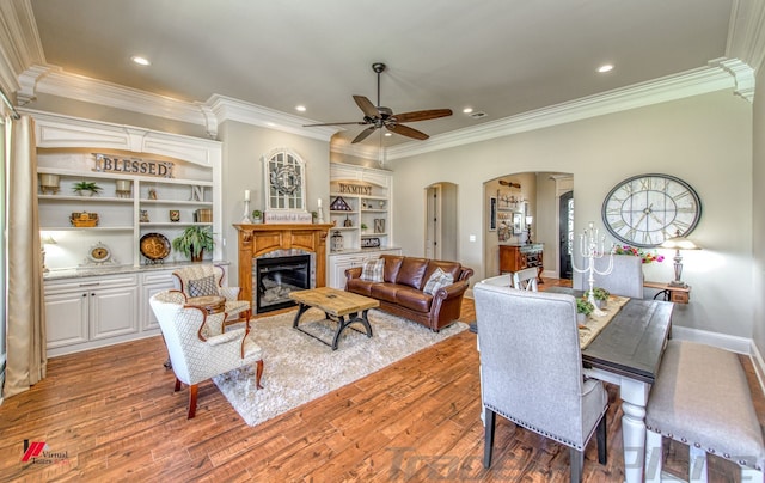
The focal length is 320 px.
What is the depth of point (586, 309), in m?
2.291
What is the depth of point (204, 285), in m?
3.810
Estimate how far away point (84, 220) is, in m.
4.000
